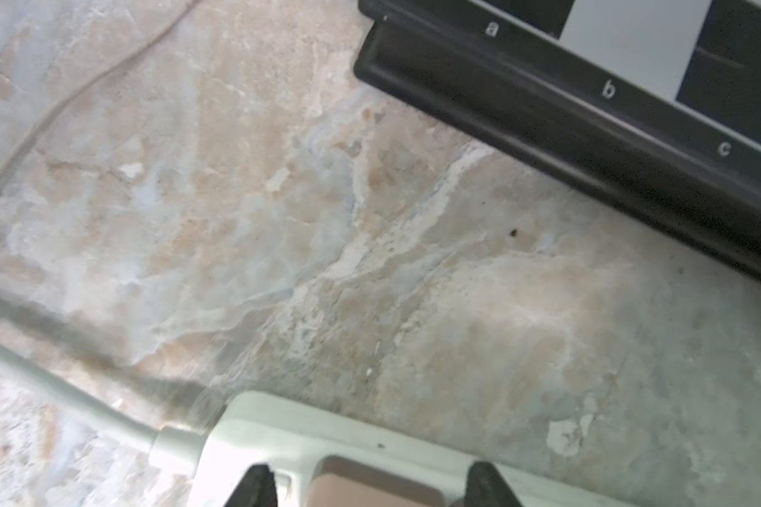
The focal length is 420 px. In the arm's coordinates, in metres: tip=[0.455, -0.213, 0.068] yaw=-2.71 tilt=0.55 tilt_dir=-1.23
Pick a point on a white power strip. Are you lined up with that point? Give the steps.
White power strip: pixel (282, 434)
Spot straight below the gripper: (360, 416)
Gap right in the picture: about -0.024 m
Gap up in the picture: about 0.001 m
Picture right, in the arm's axes = (cos(yaw), sin(yaw)) = (cos(-2.71), sin(-2.71)) = (-0.908, -0.418)
Picture up, in the arm's axes = (-sin(yaw), cos(yaw)) = (0.418, -0.908)
Move = gap right * picture right + gap up * picture up = -0.024 * (-0.908, -0.418) + 0.001 * (0.418, -0.908) = (0.022, 0.009) m
New position = tip + move = (0.455, -0.213) + (0.022, 0.009) = (0.477, -0.204) m
Length of the move = sqrt(0.022^2 + 0.009^2) = 0.024 m
Lined up (within 0.02 m)? 0.024 >= 0.02, so no
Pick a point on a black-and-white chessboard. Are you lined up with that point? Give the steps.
Black-and-white chessboard: pixel (753, 5)
Spot straight below the gripper: (360, 416)
Gap right in the picture: about 0.119 m
Gap up in the picture: about 0.121 m
Picture right, in the arm's axes = (cos(yaw), sin(yaw)) = (cos(-2.71), sin(-2.71)) = (-0.908, -0.418)
Picture up, in the arm's axes = (-sin(yaw), cos(yaw)) = (0.418, -0.908)
Move = gap right * picture right + gap up * picture up = 0.119 * (-0.908, -0.418) + 0.121 * (0.418, -0.908) = (-0.057, -0.160) m
New position = tip + move = (0.455, -0.213) + (-0.057, -0.160) = (0.398, -0.373) m
Length of the move = sqrt((-0.057)^2 + (-0.160)^2) = 0.170 m
Lined up (within 0.02 m)? 0.170 >= 0.02, so no
